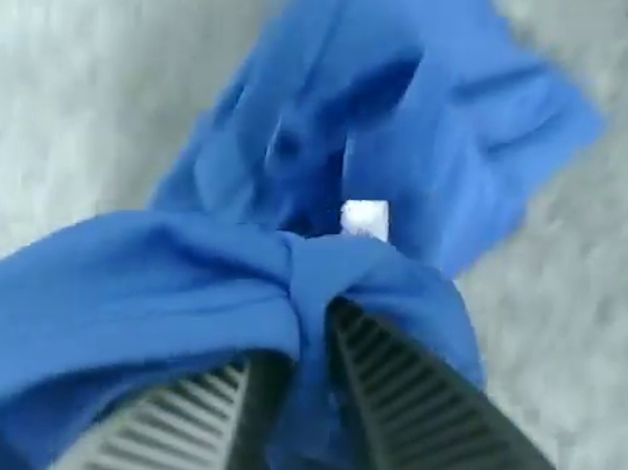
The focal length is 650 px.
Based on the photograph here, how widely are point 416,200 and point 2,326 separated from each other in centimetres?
10.9

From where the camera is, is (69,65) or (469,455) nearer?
(469,455)

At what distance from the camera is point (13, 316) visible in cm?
10.2

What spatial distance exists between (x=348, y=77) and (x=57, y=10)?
0.091 metres

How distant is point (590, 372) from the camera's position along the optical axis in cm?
21.6

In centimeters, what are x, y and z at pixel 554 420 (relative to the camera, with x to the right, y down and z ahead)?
(8.1, 6.2, 22.2)

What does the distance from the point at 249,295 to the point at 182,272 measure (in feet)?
0.041

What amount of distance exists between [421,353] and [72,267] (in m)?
0.059

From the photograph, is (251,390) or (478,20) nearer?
(251,390)

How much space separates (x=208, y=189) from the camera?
0.183 m

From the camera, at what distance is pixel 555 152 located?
184 mm

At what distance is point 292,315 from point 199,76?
10.4cm

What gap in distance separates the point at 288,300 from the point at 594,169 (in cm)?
12.2

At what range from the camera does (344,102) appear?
0.175 meters

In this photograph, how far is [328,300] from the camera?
12.2 cm

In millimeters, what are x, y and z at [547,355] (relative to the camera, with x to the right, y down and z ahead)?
(77, 39, 215)

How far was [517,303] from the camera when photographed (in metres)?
0.211

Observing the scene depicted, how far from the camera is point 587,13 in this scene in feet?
0.594

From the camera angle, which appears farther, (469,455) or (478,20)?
(478,20)

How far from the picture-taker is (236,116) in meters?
0.181

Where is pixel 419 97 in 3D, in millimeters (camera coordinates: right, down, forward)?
(28, -37, 172)
